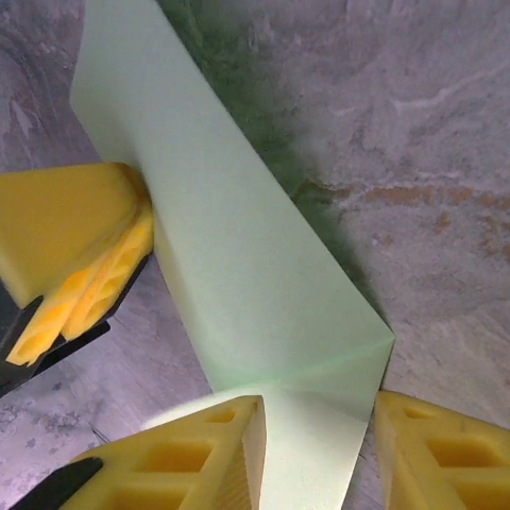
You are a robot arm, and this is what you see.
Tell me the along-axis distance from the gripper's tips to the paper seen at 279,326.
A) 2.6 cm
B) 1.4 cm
B)
